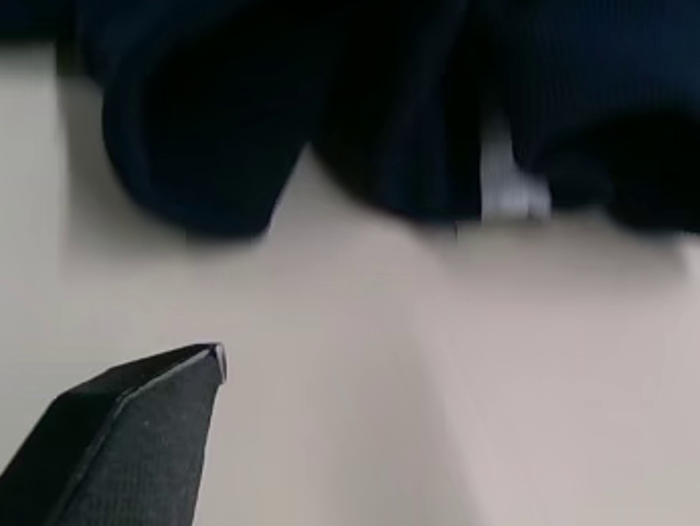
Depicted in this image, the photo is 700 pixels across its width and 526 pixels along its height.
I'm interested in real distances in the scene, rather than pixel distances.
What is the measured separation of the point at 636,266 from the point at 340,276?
7.8cm

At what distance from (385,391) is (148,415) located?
0.301 feet

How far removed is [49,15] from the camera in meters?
0.212

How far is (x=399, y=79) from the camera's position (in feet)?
0.587

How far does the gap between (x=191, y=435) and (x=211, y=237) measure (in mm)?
96

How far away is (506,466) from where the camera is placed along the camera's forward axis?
0.519ft

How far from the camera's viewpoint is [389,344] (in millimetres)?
175

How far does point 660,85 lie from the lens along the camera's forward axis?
0.572ft

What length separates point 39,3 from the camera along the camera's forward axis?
210 mm

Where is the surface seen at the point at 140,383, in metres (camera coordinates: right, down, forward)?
(-0.020, 0.012, 0.080)

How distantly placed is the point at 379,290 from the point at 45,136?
8.7 centimetres

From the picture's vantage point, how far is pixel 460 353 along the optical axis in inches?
6.94

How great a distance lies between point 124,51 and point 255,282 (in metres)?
0.054

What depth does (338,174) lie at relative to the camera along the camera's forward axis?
208 mm

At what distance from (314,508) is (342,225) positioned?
73mm

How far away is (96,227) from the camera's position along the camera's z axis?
0.595 ft

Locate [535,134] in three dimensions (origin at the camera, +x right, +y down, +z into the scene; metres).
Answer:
(0.043, -0.030, 0.183)

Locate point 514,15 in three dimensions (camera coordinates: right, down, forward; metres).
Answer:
(0.040, -0.060, 0.193)
